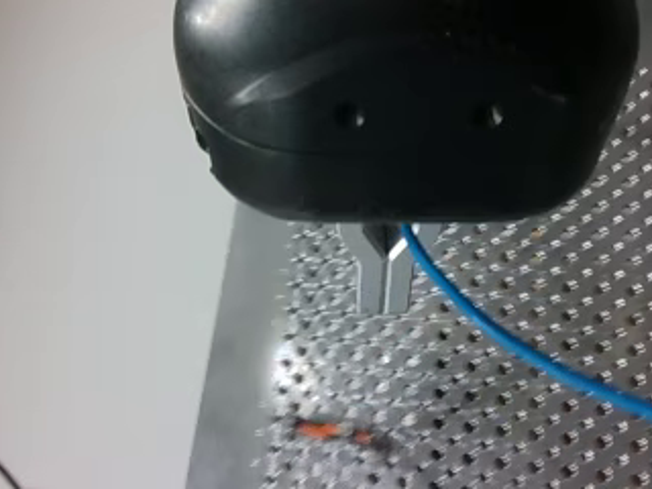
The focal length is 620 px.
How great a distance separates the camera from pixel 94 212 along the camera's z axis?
1.765 ft

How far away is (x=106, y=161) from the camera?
21.82 inches

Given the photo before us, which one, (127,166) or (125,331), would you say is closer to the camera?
(125,331)

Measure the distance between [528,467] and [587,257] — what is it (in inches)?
5.69

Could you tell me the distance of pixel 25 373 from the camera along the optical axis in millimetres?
496

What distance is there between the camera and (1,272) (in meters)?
0.54

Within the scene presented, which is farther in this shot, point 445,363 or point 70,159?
point 70,159

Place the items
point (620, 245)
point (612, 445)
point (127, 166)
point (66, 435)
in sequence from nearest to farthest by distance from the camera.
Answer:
point (612, 445), point (620, 245), point (66, 435), point (127, 166)

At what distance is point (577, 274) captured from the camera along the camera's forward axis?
0.42 metres

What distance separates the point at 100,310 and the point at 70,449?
0.351ft

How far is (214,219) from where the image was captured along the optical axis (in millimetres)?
509

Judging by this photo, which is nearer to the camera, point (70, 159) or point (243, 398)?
point (243, 398)

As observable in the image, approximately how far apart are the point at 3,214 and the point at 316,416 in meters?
0.34

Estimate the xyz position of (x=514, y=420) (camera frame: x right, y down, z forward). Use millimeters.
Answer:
(120, 113, 393)

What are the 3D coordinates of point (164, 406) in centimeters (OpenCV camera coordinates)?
(-11.9, 12.0, 45.7)

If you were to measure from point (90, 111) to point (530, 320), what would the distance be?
0.43 metres

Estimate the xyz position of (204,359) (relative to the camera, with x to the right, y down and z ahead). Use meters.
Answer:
(-0.091, 0.086, 0.463)

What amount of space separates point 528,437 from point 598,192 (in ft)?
0.58

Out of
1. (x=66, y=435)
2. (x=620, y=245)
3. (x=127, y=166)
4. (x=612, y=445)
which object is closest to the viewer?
(x=612, y=445)

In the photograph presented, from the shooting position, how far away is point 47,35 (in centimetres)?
63.0

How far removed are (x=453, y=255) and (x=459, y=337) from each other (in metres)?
0.06

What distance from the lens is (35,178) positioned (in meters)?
0.57

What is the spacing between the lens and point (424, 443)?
15.79 inches
